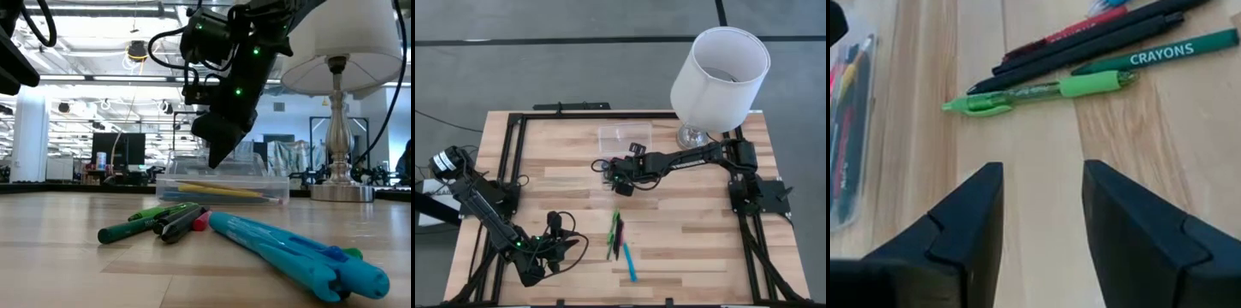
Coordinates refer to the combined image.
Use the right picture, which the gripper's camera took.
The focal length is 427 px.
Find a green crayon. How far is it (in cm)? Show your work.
Pixel: (1160, 54)
Edge pixels: (1072, 74), (1237, 36)
Size in the image = sqrt((1237 - 1072)^2 + (74 - 36)^2) = 169 px
True size ≈ 8.5 cm
Depth = focal length * true size / size in the image = 427 * 8.5 / 169 = 21.5 cm
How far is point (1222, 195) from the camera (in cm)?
17.7
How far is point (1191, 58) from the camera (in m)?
0.214
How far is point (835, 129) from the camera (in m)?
0.318
